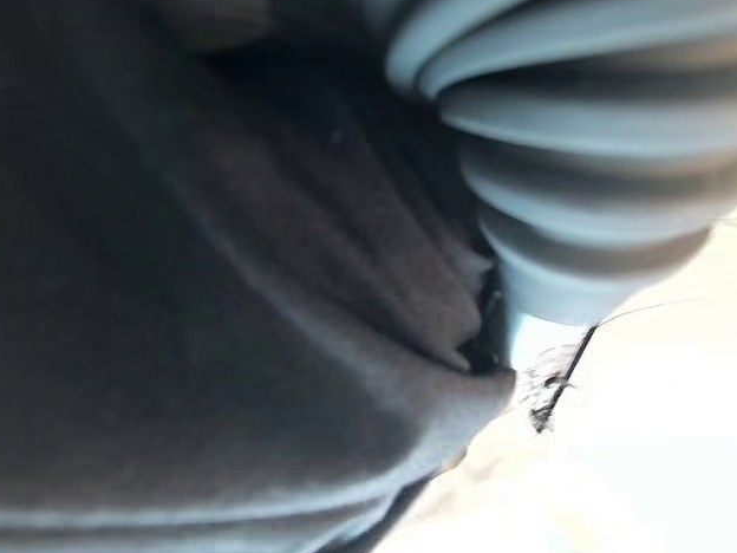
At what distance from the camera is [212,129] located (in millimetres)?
68

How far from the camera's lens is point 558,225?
0.220 ft

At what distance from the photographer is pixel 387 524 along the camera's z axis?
9.3 cm

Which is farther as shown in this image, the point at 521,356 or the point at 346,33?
the point at 521,356

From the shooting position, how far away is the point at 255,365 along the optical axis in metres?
0.07

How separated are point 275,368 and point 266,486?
0.02m

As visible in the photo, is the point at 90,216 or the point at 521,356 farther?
the point at 521,356

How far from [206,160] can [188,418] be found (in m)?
0.04

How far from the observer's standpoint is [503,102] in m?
0.06

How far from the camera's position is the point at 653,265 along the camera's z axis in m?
0.07

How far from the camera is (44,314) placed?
0.06 m

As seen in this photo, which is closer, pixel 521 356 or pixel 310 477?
pixel 310 477

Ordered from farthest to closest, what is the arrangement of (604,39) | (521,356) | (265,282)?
(521,356), (265,282), (604,39)

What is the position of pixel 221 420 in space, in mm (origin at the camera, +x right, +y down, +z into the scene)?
(-25, 25, 61)

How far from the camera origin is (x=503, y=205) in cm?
7.1

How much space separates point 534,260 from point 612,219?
1.7 centimetres

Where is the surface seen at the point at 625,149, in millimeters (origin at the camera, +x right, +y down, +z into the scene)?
(39, -19, 54)

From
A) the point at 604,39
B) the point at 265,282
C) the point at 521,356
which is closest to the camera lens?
the point at 604,39

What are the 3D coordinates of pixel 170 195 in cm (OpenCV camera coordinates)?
(-3.5, -1.4, 6.5)

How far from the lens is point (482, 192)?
0.240ft

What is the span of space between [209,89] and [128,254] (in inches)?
1.36

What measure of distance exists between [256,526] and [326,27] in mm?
97

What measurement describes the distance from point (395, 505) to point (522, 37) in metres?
0.10
